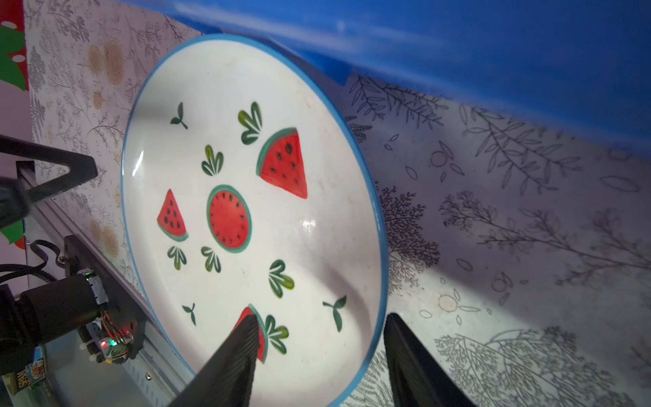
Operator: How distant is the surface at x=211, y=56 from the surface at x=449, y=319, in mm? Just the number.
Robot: 182
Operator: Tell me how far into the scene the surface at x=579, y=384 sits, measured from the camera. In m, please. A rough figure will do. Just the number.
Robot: 0.10
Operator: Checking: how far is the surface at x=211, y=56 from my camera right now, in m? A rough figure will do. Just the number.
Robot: 0.12
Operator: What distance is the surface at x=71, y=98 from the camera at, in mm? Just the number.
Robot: 292
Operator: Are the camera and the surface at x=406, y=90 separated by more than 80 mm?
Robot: Yes
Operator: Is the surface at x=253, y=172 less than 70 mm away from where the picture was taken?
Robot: No
